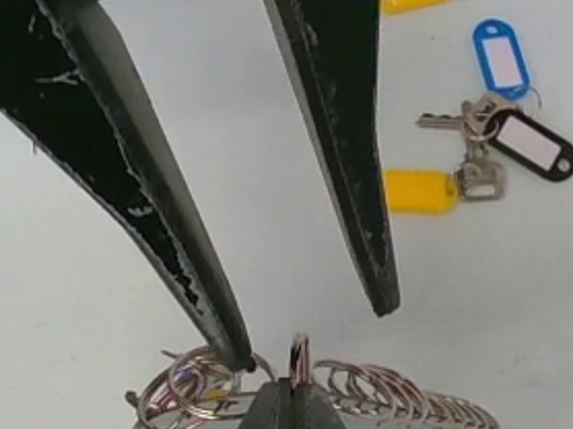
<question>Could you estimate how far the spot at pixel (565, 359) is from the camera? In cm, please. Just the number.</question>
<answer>35.9</answer>
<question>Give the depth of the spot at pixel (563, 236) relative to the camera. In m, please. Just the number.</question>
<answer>0.383</answer>
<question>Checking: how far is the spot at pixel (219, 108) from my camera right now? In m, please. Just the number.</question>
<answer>0.408</answer>
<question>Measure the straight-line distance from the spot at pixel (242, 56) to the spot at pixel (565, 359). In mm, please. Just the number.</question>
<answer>217</answer>
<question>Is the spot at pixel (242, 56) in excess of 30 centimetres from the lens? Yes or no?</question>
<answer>yes</answer>
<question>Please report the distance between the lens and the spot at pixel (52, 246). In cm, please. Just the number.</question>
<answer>38.0</answer>
